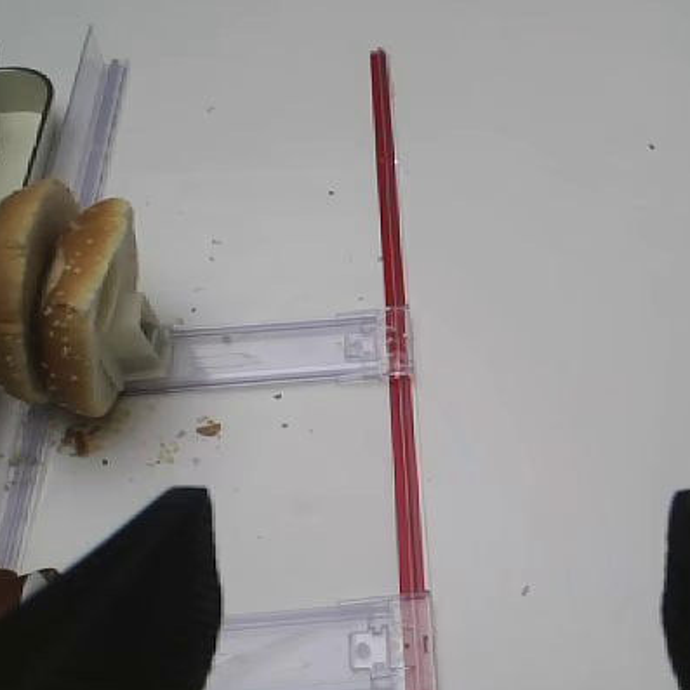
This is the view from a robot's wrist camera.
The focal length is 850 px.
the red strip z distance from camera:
35.9 centimetres
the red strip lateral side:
Left
